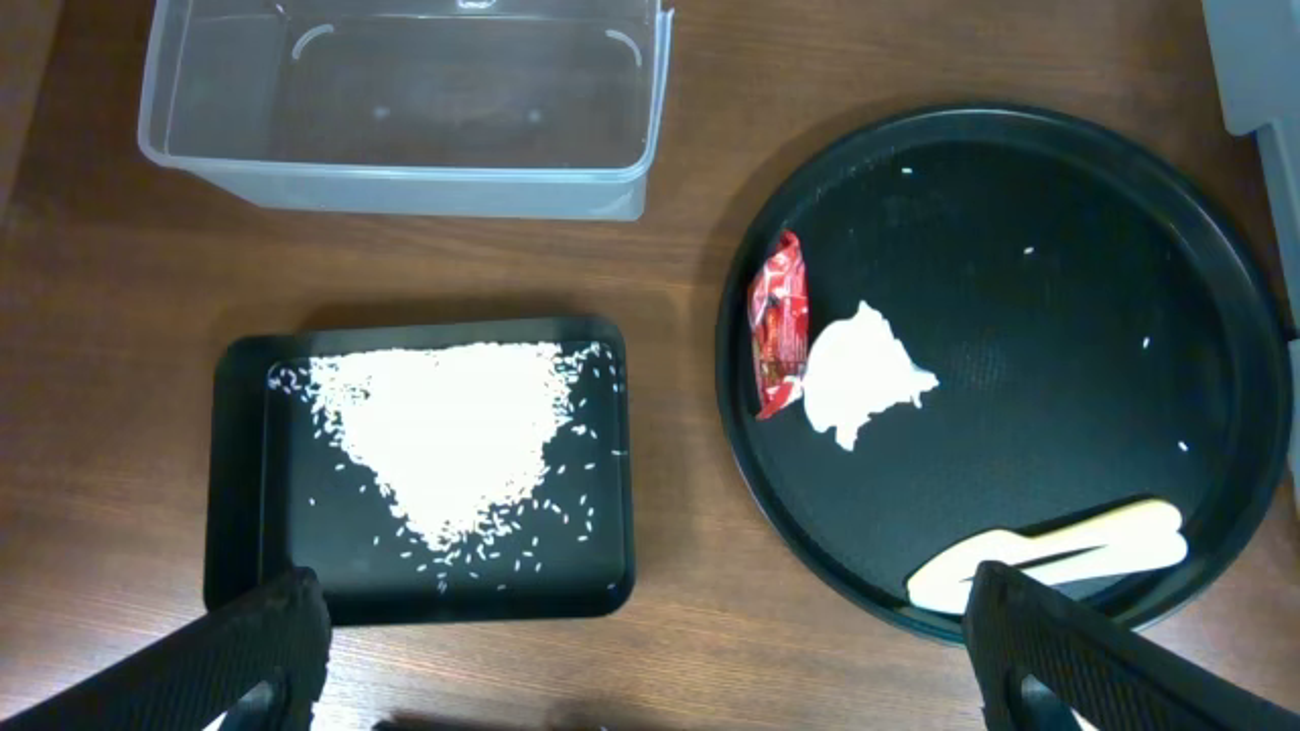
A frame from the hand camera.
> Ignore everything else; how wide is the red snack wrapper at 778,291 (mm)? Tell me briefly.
Approximately 37 millimetres.
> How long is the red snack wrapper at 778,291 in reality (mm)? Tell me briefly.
Around 100 millimetres, longest side.
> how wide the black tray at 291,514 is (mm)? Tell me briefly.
roughly 267 millimetres
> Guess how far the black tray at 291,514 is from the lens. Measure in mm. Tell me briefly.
Looks like 443 millimetres.
